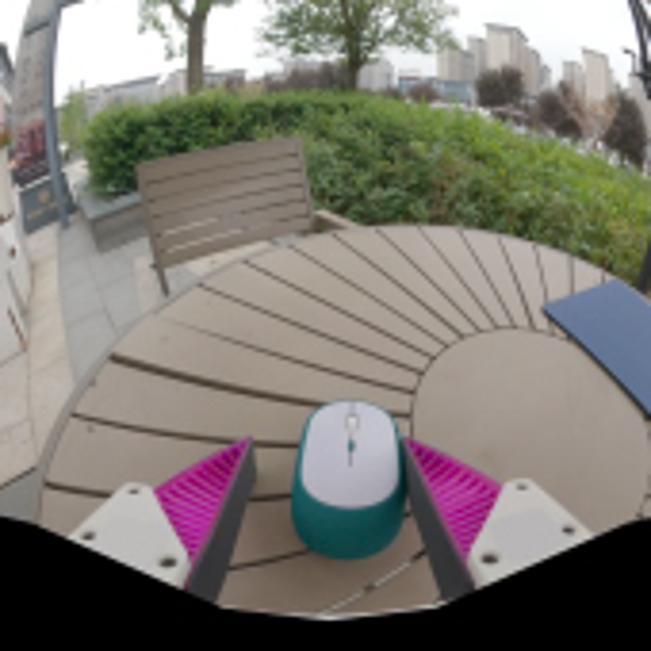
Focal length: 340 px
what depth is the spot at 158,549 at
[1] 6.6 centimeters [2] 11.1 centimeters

[1]

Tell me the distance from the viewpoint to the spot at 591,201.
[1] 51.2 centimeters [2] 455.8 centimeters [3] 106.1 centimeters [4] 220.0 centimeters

[3]

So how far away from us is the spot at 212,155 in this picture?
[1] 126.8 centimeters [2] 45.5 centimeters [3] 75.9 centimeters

[3]

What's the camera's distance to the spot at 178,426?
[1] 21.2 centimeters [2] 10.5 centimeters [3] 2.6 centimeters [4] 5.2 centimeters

[1]

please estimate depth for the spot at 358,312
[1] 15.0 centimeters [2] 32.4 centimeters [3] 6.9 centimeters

[2]

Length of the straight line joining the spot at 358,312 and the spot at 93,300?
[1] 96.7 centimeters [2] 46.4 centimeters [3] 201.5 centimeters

[3]

